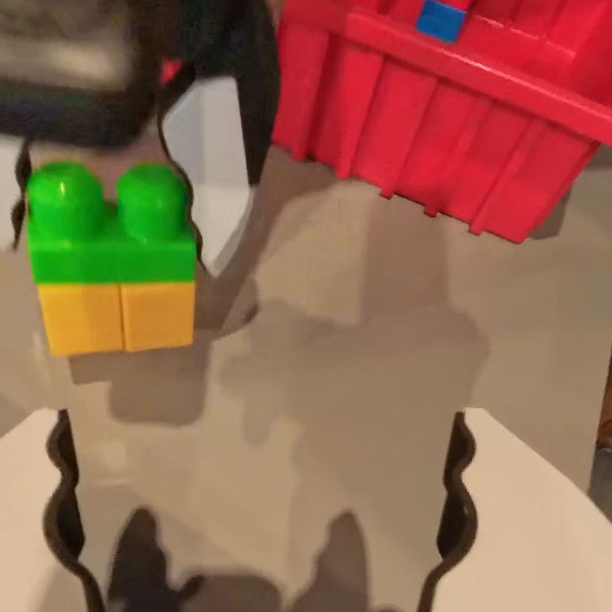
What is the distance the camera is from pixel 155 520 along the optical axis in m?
0.264

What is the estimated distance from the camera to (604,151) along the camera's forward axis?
515 mm

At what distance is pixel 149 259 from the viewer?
24.8cm

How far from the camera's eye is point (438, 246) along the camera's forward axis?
0.417m

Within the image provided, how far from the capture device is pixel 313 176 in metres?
0.435

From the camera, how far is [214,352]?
1.086 feet

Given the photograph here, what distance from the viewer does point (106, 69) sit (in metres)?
0.109

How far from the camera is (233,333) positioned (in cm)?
34.1
